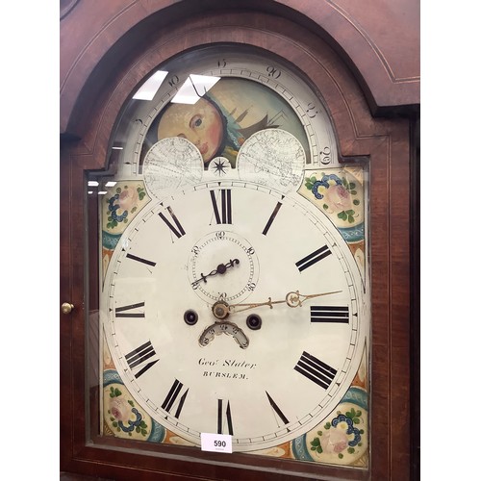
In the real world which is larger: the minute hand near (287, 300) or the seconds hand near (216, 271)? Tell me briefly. In real life, the minute hand.
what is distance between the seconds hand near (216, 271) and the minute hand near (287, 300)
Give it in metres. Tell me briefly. About 0.091 meters.
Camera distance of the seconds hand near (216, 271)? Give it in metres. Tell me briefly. About 0.869 meters from the camera.
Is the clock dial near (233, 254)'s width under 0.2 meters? Nope.
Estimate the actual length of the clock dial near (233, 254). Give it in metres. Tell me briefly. Looks like 0.476 meters.
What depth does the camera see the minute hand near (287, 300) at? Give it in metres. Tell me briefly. Estimated at 0.845 meters.
